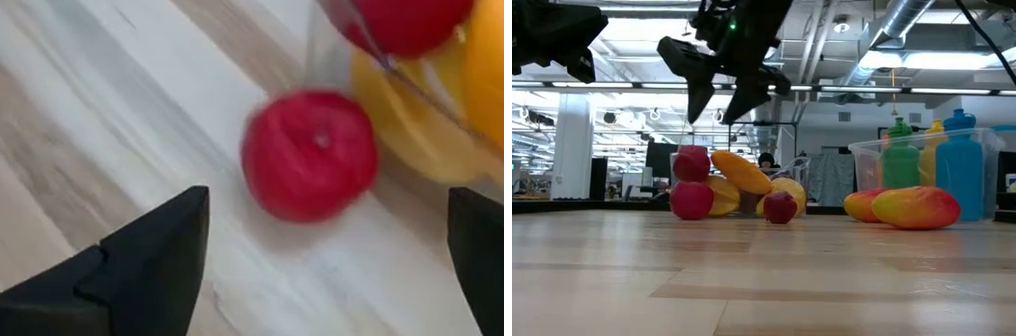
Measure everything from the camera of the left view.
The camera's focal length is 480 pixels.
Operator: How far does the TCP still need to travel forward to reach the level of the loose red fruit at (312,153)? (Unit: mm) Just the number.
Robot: 96
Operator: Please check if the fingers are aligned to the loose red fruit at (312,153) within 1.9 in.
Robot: Yes
